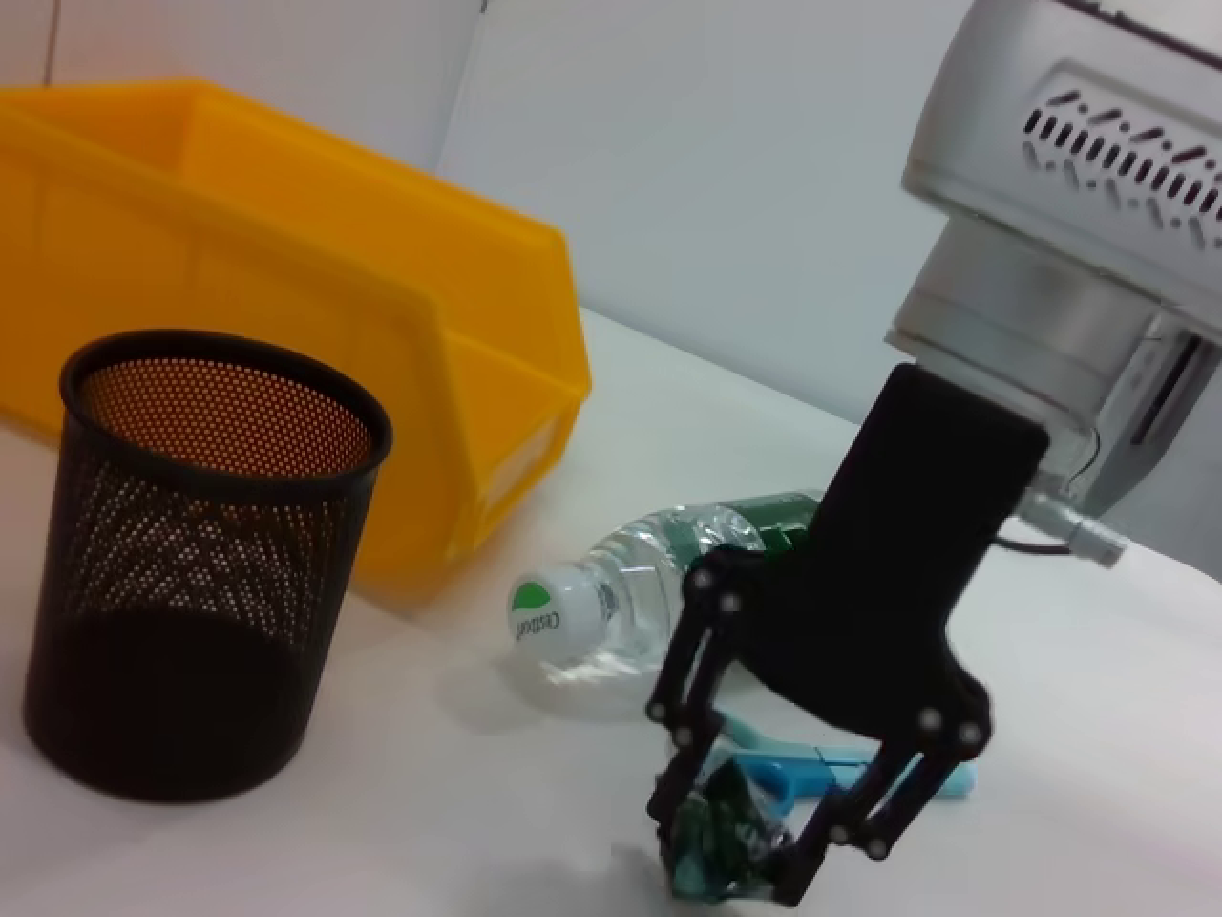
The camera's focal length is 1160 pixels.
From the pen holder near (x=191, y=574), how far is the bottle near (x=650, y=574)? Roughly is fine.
17 centimetres
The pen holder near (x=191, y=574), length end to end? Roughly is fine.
13 centimetres
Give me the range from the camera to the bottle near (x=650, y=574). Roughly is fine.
41 centimetres
